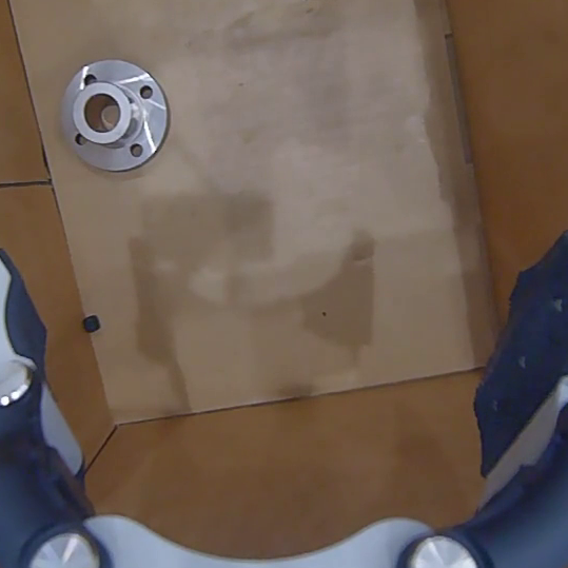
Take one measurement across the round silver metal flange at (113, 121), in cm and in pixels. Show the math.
True size ≈ 5.6 cm
Edges: (113, 59), (113, 171)
Size in the image = 171 - 59 = 112 px
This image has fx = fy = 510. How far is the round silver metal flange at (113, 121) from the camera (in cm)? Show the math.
Distance from the camera = focal length × true size / size in the image = 510 × 5.6 / 112 = 25.5 cm
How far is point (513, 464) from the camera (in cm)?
7.8
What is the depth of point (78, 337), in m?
0.269
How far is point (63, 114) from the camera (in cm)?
26.1
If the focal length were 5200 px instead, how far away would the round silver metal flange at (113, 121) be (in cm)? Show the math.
Distance from the camera = focal length × true size / size in the image = 5200 × 5.6 / 112 = 260.0 cm
